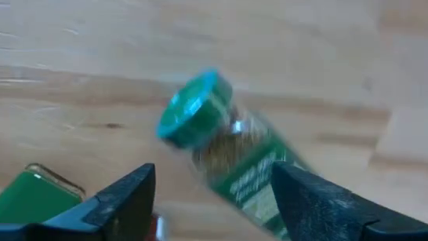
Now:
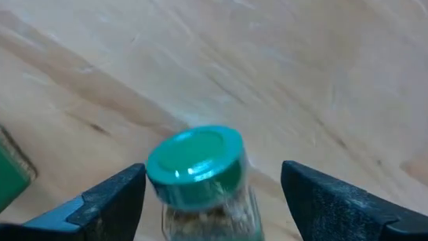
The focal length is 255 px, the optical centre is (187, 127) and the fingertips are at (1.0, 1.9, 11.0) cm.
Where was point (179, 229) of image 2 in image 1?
[208, 168]
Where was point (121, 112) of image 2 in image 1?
[124, 102]
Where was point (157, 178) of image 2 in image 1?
[165, 133]
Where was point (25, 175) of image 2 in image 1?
[76, 195]
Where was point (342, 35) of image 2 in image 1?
out of view
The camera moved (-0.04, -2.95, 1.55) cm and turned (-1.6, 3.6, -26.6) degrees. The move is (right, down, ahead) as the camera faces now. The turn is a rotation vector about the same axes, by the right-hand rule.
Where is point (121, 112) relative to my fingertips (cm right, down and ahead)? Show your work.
Same point in image 1: (124, 102)
Lens distortion: small
With the camera's turn undone = (124, 102) rotated by (1.6, -3.6, 26.6) degrees = (127, 65)
Shift in y = 65 - 112 = -47 px
Pixels from centre = 65 - 127 = -62 px
Depth = (focal length × move down - pixels from centre × move ahead) / shift = (255 × (-2.95) - (-62) × 1.55) / (-47) = (-752.25 - (-96.1)) / (-47) = -656.15 / (-47) = 14.0 cm
Right of the camera = (x - centre x) × depth / focal length = (121 - 187) × 14.0 / 255 = -3.6 cm
Down from the camera = (y - centre y) × depth / focal length = (112 - 127) × 14.0 / 255 = -0.8 cm
Offset = (right, down, depth) - fingertips = (-3.6, -0.8, 14.0) - (1.0, 1.9, 11.0) = (-4.6, -2.7, 3.0) cm
Between the fingers? no
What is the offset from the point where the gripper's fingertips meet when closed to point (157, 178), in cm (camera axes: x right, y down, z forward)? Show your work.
Same point in image 1: (165, 133)
Lens distortion: small
With the camera's turn undone = (165, 133) rotated by (1.6, -3.6, 26.6) degrees = (151, 112)
Shift in y = 112 - 178 = -66 px
Pixels from centre = 112 - 127 = -15 px
Depth = (focal length × move down - pixels from centre × move ahead) / shift = (255 × (-2.95) - (-15) × 1.55) / (-66) = (-752.25 - (-23.25)) / (-66) = -729 / (-66) = 11.0 cm
Right of the camera = (x - centre x) × depth / focal length = (157 - 187) × 11.0 / 255 = -1.3 cm
Down from the camera = (y - centre y) × depth / focal length = (178 - 127) × 11.0 / 255 = 2.2 cm
Offset = (right, down, depth) - fingertips = (-1.3, 2.2, 11.0) - (1.0, 1.9, 11.0) = (-2.3, 0.3, 0.0) cm
Between the fingers? maybe
